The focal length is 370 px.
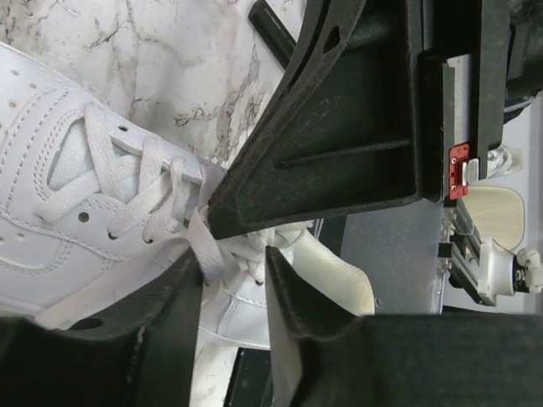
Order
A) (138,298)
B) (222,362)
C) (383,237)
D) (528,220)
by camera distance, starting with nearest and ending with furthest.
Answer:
1. (138,298)
2. (222,362)
3. (383,237)
4. (528,220)

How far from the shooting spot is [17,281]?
13.9 centimetres

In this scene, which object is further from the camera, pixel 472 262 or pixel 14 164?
pixel 472 262

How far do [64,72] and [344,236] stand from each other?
0.336m

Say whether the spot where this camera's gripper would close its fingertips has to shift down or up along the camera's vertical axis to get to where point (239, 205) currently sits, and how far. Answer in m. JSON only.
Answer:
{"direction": "up", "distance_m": 0.020}

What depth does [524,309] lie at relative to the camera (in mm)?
2009

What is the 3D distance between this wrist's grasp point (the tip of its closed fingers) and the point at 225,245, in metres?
0.007

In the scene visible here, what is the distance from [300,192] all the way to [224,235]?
0.034m

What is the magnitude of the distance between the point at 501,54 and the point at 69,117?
5.79 inches

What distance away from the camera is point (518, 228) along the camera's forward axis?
2.011 m

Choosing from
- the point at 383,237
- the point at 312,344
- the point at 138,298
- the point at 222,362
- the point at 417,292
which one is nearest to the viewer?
the point at 312,344

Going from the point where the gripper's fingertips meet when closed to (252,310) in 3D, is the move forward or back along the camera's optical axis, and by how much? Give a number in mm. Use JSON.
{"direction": "forward", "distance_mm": 23}

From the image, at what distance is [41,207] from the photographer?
12.5 centimetres

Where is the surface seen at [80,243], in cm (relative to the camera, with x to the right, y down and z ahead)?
(-7.4, 1.6, 13.7)

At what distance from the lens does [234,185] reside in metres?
0.137

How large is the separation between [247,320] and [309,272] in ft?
0.246

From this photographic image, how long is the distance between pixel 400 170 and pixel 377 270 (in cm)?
40.4

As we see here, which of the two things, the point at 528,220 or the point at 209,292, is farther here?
the point at 528,220

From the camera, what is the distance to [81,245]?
13.8 cm

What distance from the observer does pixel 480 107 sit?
0.403ft

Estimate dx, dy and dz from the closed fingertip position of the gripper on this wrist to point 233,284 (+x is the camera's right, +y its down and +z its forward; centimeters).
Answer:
(-0.1, 1.5, 1.2)

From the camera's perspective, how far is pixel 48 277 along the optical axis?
0.142 meters

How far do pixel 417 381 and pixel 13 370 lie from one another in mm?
36

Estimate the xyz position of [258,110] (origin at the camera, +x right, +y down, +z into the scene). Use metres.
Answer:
(-0.012, -0.082, 0.327)

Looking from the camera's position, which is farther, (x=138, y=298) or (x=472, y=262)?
(x=472, y=262)

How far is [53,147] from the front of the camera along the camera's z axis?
127 millimetres

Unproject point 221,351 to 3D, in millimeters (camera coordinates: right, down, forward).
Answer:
(-39, 116, 284)
